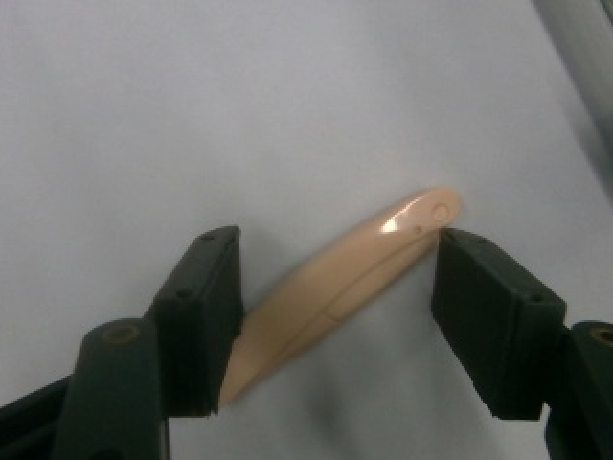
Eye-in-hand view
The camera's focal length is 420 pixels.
Prompt: I'd like the distance from the camera to the surface at column 343, row 334.
(A) 27 millimetres
(B) 108 millimetres
(C) 13 millimetres
(D) 54 millimetres
Response: (B) 108 millimetres

Prompt: How much distance separates the camera from the surface at column 351, row 23?
(A) 353 millimetres
(B) 198 millimetres
(C) 62 millimetres
(D) 111 millimetres
Response: (D) 111 millimetres

Prompt: how far the surface at column 332, row 223 from the surface at column 154, row 79
(A) 120 millimetres
(B) 238 millimetres
(C) 61 millimetres
Response: (C) 61 millimetres

Prompt: What's the depth to the surface at column 228, row 370?
(A) 62 millimetres
(B) 102 millimetres
Response: (B) 102 millimetres

